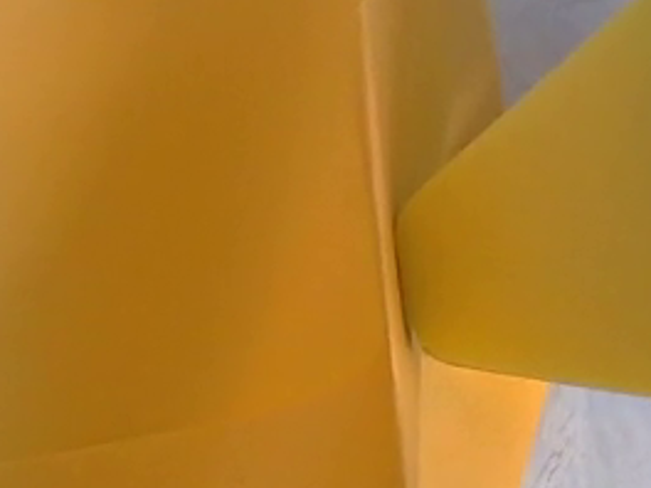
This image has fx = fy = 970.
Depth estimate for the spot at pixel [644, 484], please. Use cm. ~17.1cm
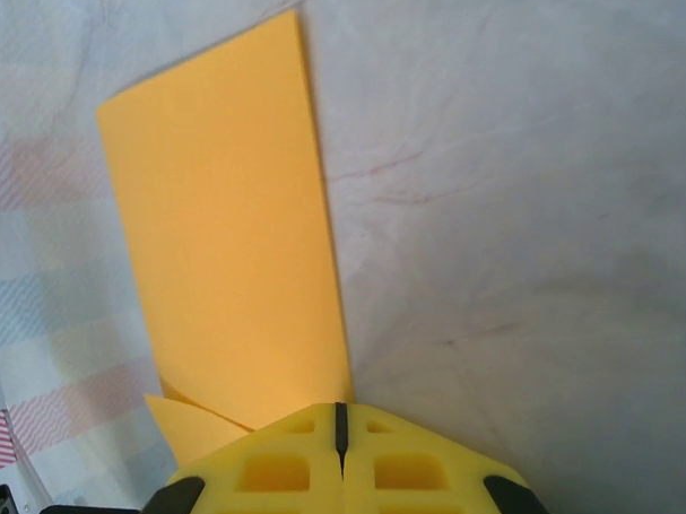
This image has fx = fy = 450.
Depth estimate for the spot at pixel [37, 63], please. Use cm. ~17.8cm
